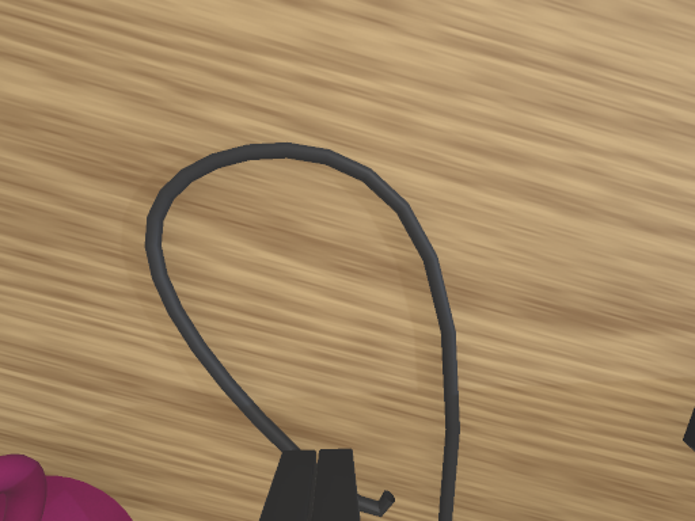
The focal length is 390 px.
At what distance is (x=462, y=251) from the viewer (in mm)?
133

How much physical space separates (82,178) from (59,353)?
63 mm

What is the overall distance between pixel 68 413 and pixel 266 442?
0.073 m

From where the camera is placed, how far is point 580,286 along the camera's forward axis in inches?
5.28

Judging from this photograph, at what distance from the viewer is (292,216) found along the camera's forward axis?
0.131 metres

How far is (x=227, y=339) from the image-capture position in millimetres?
138

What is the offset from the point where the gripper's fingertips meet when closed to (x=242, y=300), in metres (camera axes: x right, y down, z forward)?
(-0.028, -0.050, 0.022)

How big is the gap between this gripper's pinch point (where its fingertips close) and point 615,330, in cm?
11.3

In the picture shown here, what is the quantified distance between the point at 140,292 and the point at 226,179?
0.050 metres

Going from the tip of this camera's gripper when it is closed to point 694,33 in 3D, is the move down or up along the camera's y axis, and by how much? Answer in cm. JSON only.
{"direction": "up", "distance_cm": 13.7}

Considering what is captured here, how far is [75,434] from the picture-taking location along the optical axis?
14.3 cm

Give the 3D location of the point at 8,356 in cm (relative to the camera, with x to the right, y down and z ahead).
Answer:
(-12.2, 3.4, 13.9)

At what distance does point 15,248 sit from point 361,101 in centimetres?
12.9

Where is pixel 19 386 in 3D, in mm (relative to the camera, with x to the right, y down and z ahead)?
(-119, 46, 140)

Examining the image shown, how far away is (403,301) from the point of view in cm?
13.5

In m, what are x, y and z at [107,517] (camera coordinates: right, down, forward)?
(-0.087, 0.093, 0.140)

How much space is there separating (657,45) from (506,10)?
0.050 metres

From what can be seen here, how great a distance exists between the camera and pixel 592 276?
13.4 cm

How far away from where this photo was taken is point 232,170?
13.0 centimetres

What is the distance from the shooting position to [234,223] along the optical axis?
13.2 cm

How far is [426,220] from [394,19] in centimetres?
6.5

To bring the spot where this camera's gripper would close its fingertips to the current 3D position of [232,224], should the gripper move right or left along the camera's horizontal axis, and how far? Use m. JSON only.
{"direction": "left", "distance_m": 0.031}
